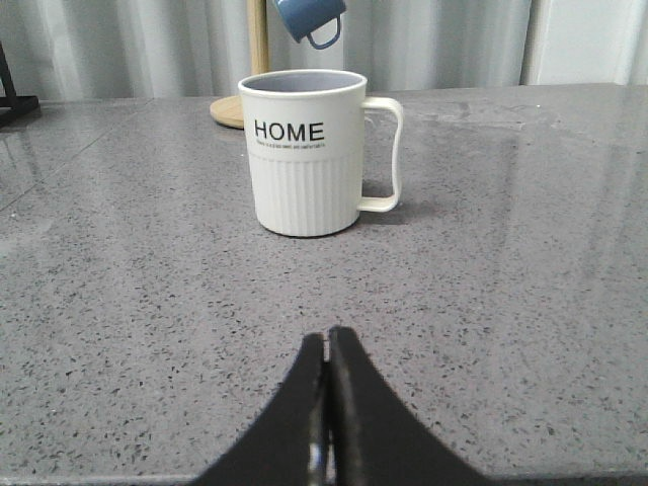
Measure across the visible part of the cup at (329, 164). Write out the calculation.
Real span ≈ 11.9 cm
Endpoints: (316, 69), (338, 230)
Span in the image = √((338 − 316)² + (230 − 69)²) = 162 px
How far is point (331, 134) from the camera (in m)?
0.308
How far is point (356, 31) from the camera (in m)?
0.753
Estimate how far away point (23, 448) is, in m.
0.192
